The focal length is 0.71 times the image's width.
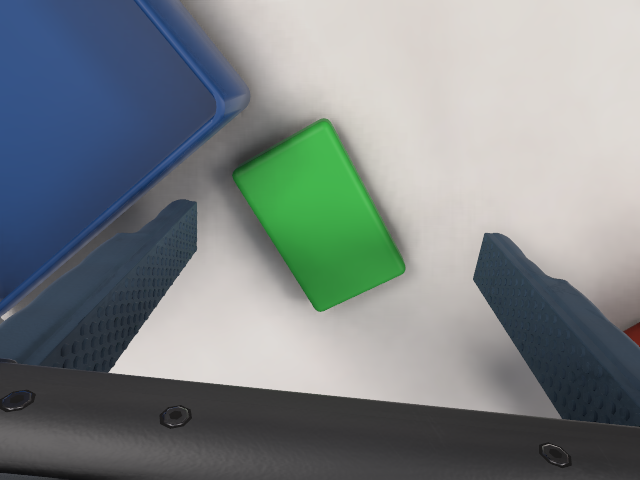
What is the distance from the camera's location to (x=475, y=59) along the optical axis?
0.22 meters

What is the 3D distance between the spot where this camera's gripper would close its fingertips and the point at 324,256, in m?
0.03

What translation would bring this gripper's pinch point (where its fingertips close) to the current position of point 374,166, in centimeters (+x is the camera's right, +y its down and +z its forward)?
(2.0, -3.9, 2.7)

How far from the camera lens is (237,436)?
0.220 feet

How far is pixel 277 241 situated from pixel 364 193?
0.166 feet

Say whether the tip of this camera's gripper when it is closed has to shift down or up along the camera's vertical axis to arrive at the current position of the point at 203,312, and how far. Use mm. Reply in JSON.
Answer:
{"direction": "down", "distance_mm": 43}

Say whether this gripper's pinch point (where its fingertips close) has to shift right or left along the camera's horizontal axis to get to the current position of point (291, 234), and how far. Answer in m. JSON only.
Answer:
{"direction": "left", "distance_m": 0.023}

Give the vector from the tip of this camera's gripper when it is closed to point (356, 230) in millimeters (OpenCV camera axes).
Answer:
(10, -5, 22)

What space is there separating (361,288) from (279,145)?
8.5cm

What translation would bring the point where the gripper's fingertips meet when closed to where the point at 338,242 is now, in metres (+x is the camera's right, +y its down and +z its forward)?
(0.001, 0.001, 0.024)

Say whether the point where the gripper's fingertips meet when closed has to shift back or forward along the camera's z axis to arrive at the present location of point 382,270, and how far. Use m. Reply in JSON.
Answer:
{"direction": "forward", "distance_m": 0.029}

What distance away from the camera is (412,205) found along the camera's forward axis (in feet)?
0.80

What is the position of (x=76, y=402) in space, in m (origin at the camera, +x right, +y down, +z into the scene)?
(-0.037, 0.025, 0.070)

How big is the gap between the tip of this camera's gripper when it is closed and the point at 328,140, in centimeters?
4.8

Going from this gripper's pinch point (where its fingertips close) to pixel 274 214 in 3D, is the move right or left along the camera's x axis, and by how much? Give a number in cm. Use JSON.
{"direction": "left", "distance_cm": 3.1}

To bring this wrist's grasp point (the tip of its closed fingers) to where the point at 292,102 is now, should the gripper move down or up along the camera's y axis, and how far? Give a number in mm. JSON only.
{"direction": "up", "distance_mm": 68}

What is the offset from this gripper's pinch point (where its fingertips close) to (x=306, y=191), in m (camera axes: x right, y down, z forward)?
(-0.015, -0.024, 0.015)

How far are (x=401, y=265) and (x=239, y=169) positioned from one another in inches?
3.76

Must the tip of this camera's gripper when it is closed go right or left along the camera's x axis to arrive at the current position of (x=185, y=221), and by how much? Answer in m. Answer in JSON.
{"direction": "left", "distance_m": 0.064}

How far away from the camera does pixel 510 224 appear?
0.24m
